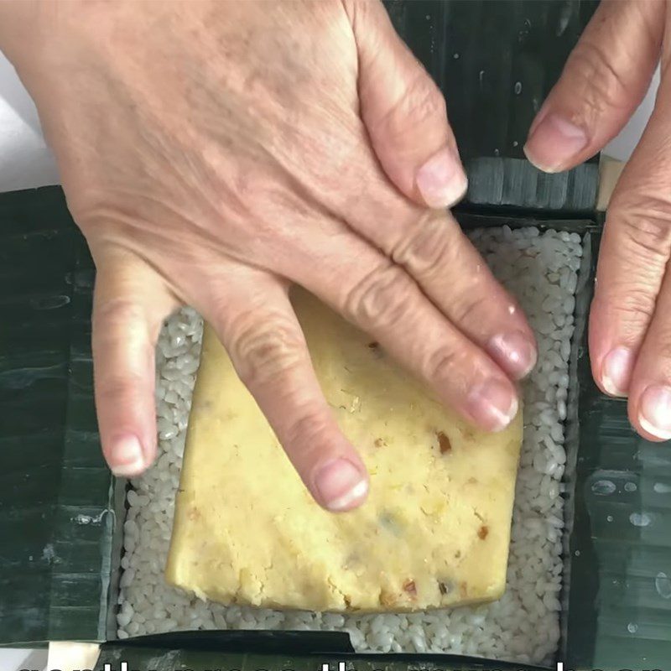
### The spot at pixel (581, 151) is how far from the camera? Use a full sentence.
The distance between the lens and the spot at pixel (581, 151) is 0.297m.

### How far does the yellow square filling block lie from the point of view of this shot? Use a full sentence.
Looking through the camera, the yellow square filling block is about 0.319m away.

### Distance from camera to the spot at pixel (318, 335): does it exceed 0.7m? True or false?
false

